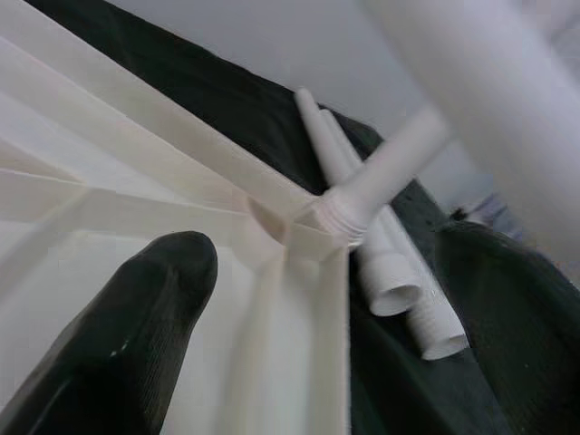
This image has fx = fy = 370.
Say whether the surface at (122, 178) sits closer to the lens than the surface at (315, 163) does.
Yes
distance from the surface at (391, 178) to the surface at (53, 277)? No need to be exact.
24 centimetres
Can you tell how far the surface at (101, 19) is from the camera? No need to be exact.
39 centimetres
